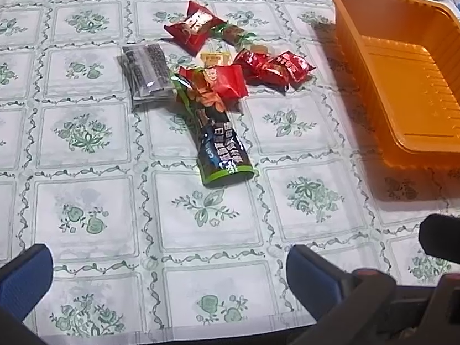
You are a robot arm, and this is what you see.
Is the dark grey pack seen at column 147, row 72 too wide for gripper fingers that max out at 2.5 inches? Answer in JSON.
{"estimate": false}
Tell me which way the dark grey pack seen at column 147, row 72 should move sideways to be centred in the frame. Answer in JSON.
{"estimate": "right"}
